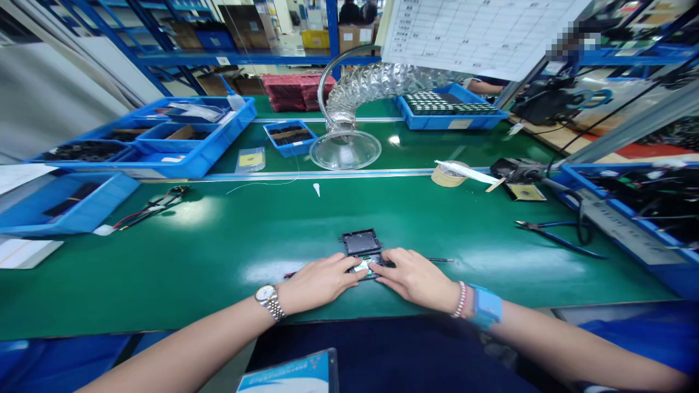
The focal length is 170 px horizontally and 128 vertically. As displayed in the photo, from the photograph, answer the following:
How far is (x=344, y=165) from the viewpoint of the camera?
47.8 centimetres

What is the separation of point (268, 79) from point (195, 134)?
44.1cm

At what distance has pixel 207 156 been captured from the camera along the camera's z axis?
468 millimetres

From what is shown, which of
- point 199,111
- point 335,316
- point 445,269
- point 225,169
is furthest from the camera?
point 199,111

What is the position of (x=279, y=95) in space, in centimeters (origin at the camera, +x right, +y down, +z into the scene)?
(-31.6, -58.2, 73.2)

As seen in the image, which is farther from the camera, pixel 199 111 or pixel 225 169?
pixel 199 111

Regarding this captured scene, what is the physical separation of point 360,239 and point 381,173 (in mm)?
263

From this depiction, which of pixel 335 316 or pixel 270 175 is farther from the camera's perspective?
pixel 270 175

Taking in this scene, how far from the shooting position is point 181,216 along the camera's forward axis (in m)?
0.404

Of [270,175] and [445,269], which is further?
[270,175]

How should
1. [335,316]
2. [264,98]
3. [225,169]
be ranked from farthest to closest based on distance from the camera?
[264,98] → [225,169] → [335,316]

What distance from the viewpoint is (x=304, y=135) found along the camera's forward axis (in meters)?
0.572

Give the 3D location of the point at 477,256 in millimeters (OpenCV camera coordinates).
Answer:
(248, 154, 338)

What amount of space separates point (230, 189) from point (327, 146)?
297 mm

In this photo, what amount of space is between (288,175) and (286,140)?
18.4 cm

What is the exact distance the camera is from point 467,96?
2.670 feet

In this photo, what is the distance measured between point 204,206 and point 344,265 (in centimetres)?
40.5

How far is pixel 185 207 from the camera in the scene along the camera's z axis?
420 millimetres

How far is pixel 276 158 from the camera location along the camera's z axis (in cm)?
55.8

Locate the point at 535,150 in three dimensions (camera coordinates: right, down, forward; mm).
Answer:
(803, -275, 747)

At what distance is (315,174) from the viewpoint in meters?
0.485

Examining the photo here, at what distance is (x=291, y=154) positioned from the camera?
20.63 inches

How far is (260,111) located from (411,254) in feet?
3.411
